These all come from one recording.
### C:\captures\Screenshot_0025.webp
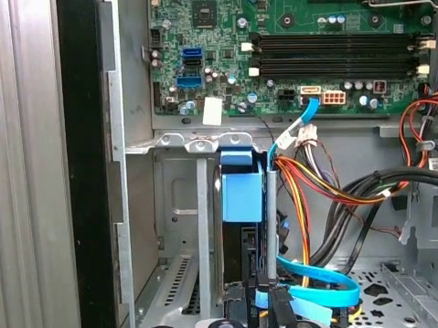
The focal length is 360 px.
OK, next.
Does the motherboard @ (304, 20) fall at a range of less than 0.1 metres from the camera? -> no
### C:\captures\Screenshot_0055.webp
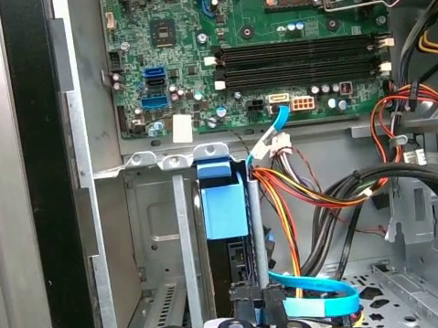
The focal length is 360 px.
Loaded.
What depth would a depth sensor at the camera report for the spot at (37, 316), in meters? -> 0.343 metres
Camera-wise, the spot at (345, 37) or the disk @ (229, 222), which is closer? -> the disk @ (229, 222)
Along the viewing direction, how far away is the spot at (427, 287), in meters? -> 0.289 metres
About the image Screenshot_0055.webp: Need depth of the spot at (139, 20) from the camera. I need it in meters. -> 0.311 metres
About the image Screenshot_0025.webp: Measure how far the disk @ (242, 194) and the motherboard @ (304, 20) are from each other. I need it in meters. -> 0.195 metres
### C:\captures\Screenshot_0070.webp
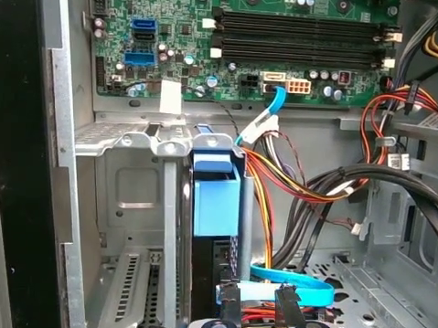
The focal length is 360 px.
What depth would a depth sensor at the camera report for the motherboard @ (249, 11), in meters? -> 0.284 metres
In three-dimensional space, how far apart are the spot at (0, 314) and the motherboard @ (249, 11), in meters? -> 0.341 metres
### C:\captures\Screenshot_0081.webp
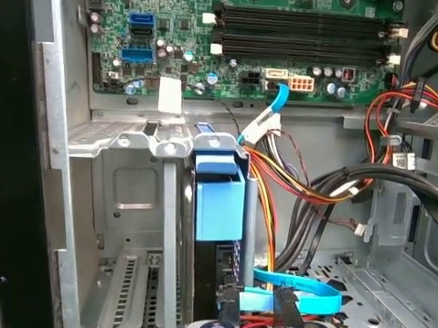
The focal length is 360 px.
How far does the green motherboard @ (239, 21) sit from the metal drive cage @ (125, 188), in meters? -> 0.163 metres
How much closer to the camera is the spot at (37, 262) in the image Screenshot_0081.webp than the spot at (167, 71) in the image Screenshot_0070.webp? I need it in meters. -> 0.150 metres
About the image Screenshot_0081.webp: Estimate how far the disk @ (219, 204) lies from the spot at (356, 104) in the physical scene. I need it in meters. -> 0.208 metres
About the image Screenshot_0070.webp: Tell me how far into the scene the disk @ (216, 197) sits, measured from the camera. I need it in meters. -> 0.165 metres
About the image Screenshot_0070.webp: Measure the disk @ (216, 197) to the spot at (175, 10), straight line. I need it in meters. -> 0.177 metres
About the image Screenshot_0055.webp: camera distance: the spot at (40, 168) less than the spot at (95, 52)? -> yes
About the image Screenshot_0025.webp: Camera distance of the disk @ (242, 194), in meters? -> 0.193 metres
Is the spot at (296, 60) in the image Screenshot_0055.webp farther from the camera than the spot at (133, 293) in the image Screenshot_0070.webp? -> yes
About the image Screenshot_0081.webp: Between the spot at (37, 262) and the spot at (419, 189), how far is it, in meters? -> 0.225 metres
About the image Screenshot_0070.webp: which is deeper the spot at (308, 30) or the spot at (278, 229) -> the spot at (278, 229)
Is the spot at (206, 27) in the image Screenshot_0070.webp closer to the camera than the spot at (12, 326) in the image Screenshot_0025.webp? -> yes
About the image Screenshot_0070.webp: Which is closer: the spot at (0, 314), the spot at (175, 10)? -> the spot at (175, 10)
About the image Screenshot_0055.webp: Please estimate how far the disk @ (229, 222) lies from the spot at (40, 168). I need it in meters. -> 0.090 metres
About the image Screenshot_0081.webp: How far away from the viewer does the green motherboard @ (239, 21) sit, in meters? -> 0.271 metres
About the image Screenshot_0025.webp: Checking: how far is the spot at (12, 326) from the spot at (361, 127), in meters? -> 0.414 metres
